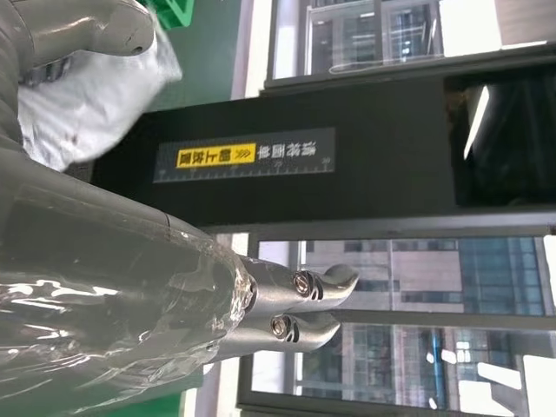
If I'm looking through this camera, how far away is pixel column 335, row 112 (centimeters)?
around 36.3 cm

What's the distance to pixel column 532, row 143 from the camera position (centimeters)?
around 30.7 cm

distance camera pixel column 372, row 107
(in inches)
around 13.9 in

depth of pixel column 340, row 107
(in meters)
around 0.363 m

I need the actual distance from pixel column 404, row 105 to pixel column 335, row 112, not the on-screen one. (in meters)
around 0.063 m

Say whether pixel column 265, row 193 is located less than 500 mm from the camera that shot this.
yes

